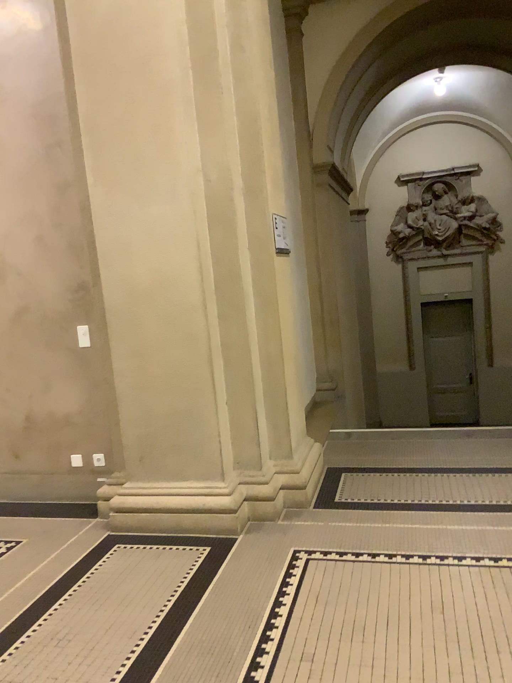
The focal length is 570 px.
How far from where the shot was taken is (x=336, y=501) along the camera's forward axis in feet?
11.6

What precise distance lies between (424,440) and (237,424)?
1.87 m

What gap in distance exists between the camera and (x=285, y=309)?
3.66m

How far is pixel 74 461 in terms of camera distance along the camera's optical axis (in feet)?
13.1

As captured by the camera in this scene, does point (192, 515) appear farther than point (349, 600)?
Yes

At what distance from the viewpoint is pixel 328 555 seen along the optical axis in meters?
2.88

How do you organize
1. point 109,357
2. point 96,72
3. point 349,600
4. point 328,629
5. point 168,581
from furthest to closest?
point 109,357 → point 96,72 → point 168,581 → point 349,600 → point 328,629

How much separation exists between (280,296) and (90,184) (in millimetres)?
1303

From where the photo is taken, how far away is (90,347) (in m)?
3.85

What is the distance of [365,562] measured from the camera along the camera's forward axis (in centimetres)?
276

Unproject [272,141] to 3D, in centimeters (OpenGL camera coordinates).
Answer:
(11, 120, -352)

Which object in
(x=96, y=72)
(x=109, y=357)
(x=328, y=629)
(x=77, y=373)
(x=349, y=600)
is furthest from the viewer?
(x=77, y=373)

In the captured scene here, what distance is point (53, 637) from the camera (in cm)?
241

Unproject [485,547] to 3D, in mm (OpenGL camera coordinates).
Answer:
(1137, -1049, -2793)

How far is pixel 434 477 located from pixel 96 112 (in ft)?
10.1

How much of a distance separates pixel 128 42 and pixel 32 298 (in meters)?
1.78

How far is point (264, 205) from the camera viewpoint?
11.2 ft

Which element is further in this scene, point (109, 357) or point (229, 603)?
point (109, 357)

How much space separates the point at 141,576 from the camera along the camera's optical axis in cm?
284

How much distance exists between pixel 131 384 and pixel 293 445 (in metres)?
1.15

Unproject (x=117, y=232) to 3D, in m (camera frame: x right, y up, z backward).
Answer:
(-0.80, 0.59, -3.29)

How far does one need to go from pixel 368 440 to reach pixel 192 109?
2964 mm

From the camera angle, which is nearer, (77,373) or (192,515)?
(192,515)
